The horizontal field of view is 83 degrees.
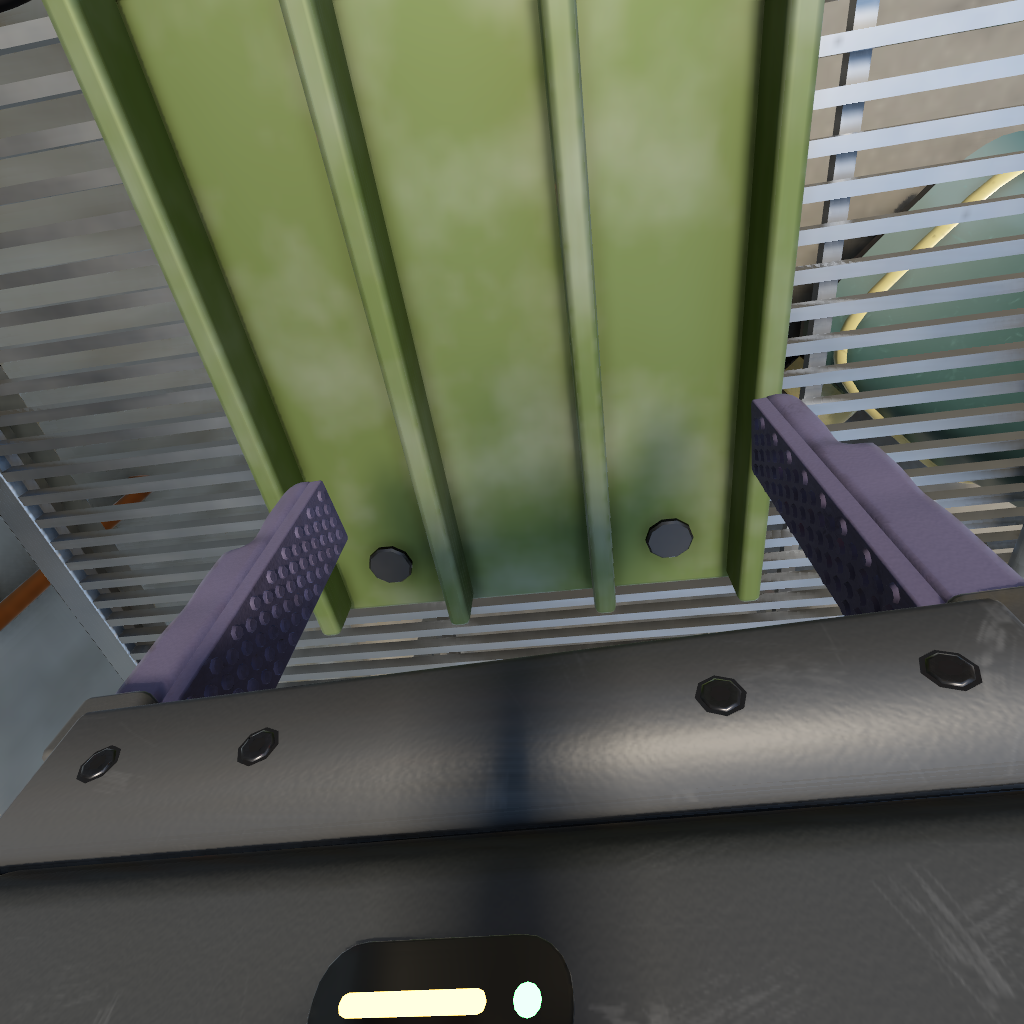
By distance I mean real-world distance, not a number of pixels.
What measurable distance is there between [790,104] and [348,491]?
214mm

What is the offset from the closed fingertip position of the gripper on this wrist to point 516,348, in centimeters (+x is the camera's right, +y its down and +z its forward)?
(-0.3, -5.5, 7.6)

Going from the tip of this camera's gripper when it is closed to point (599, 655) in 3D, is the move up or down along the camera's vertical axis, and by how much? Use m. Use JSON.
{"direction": "down", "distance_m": 0.026}

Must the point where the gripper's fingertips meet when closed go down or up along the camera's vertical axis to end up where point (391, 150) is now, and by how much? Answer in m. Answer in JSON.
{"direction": "up", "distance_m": 0.111}

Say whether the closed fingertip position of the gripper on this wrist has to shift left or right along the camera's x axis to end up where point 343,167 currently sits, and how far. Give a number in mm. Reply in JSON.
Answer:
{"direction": "left", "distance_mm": 56}

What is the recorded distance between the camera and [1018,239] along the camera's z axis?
0.789ft

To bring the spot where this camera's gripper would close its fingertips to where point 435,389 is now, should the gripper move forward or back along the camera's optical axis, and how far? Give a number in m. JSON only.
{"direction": "forward", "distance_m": 0.086}

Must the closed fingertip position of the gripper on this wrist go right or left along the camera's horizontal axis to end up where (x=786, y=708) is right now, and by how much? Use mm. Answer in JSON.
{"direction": "right", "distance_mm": 21}

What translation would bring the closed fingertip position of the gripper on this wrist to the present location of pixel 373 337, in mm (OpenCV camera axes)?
(-54, -52, 52)

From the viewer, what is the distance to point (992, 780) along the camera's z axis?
4.6cm

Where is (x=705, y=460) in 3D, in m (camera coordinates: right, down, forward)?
(0.084, -0.022, 0.251)

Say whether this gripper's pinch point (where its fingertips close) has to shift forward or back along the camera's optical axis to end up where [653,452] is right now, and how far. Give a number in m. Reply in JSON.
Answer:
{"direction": "forward", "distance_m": 0.098}

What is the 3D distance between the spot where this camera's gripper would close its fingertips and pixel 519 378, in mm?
93

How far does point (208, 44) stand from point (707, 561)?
27.4 centimetres

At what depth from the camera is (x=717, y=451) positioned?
0.25m

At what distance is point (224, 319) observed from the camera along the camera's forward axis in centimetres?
21.3

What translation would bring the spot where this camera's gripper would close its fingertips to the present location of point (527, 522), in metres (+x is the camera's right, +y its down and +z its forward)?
(0.002, 0.015, 0.120)

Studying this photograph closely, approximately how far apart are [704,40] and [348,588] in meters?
0.26

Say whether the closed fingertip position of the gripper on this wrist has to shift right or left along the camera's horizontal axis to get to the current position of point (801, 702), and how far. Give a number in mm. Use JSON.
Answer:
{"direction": "right", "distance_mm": 22}

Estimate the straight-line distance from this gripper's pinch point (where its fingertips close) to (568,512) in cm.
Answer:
11.9
